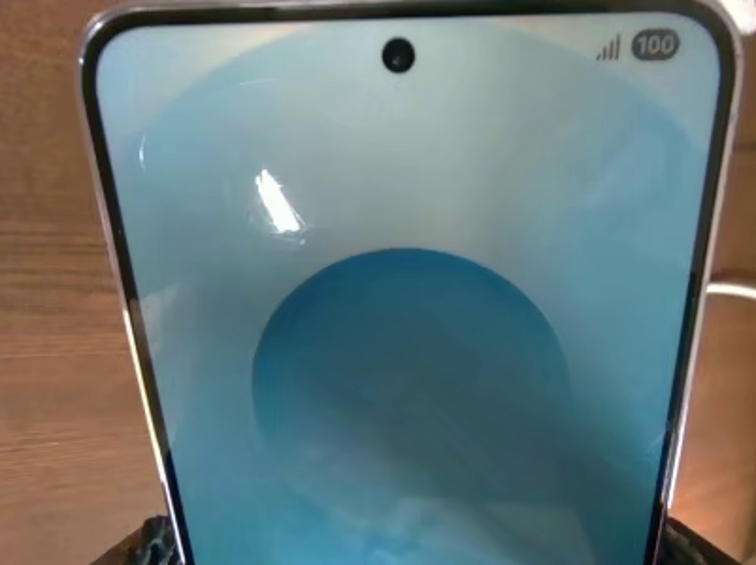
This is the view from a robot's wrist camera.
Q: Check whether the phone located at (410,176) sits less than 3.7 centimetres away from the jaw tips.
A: No.
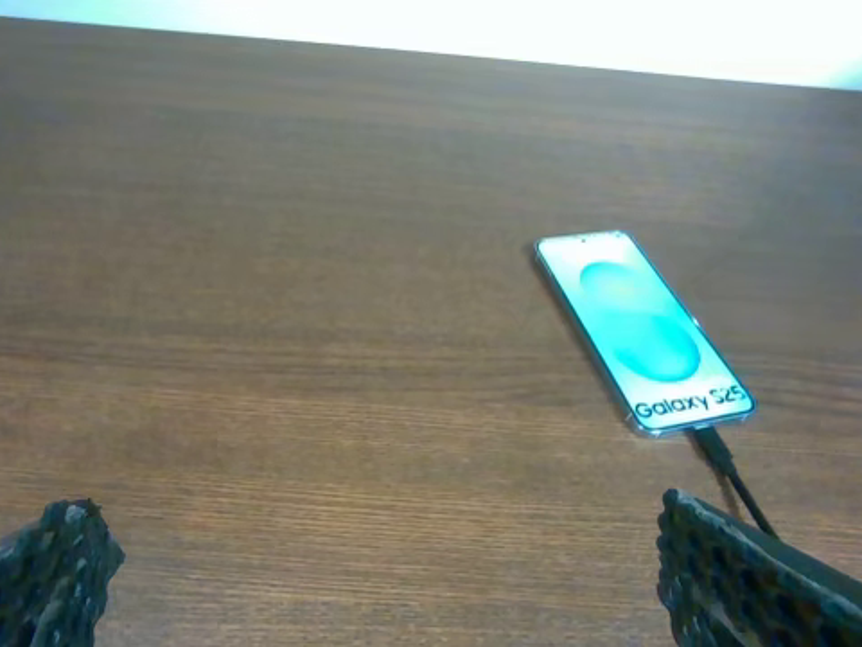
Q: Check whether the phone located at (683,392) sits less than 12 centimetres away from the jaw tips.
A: No.
